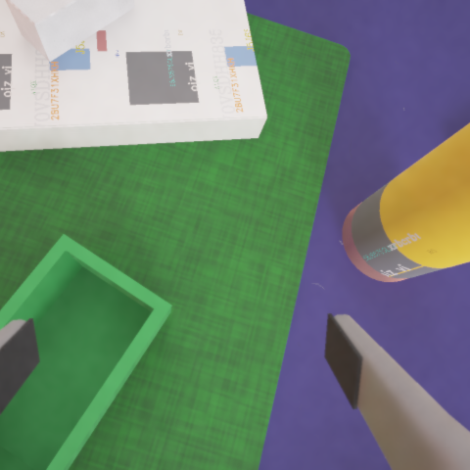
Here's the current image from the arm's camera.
Query: Report fingertip-to-book range.
A: 43.6 cm B: 9.7 cm C: 92.3 cm D: 20.6 cm
Result: D: 20.6 cm
Query: The tray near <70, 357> is to the right of the end effector, true?
A: Yes B: No
Result: B: No
Query: The block sideways from the fingers: how far?
A: 8.7 cm left B: 8.7 cm right
Result: A: 8.7 cm left
Query: The bottle, left or right of the fingertips, and how much?
A: 12.8 cm left B: 12.8 cm right
Result: B: 12.8 cm right
Query: What tool-frame translation puts the tip on point <15, 51>?
A: 12.9 cm left; 13.0 cm up; 16.9 cm forward B: 12.9 cm left; 13.0 cm down; 16.9 cm forward C: 12.9 cm right; 13.0 cm up; 16.9 cm forward D: 12.9 cm right; 13.0 cm down; 16.9 cm forward
Result: A: 12.9 cm left; 13.0 cm up; 16.9 cm forward
Query: I'd like the distance from the camera to the block.
A: 24.3 cm B: 17.0 cm C: 34.7 cm
Result: A: 24.3 cm
Query: Question for the scene: gripper goes 20 cm ahead in its facing direction — is the tray still beyond it?
A: Yes B: No
Result: B: No
